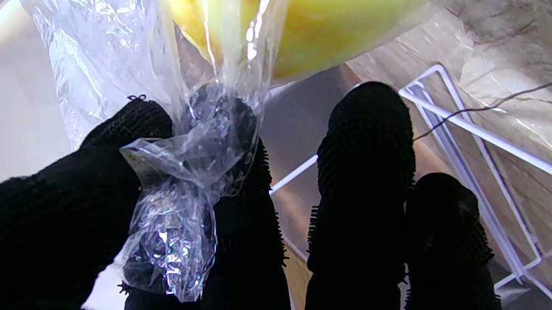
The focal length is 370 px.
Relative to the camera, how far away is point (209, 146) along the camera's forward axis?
0.100 metres

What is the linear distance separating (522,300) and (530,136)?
0.295 m

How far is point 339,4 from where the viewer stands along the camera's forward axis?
0.092 meters

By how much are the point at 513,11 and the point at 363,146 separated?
11.7cm

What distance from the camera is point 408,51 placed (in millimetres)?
296

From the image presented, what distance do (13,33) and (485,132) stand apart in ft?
3.037

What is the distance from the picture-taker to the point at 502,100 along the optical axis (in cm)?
19.9

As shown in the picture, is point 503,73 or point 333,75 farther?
point 333,75

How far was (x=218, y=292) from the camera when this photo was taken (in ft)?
0.328

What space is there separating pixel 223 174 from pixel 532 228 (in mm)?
340

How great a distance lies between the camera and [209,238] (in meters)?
0.105

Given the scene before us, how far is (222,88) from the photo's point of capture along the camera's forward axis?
10.1 cm

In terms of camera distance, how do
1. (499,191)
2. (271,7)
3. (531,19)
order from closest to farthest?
(271,7)
(531,19)
(499,191)

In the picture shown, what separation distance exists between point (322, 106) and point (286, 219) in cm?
17.8

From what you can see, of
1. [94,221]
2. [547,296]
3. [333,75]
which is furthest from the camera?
[333,75]

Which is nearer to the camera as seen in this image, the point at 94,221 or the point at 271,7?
the point at 94,221

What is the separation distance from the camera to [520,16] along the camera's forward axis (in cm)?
15.3

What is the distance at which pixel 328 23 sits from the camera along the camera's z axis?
3.81 inches

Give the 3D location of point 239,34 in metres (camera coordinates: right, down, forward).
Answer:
(-0.009, -0.031, 0.095)

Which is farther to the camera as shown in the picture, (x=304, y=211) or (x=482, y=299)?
(x=304, y=211)

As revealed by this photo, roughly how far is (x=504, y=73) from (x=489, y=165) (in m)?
0.143

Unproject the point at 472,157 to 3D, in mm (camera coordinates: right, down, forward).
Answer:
(163, 2, 309)

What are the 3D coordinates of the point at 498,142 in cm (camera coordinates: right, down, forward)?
(13.0, -0.7, 21.9)
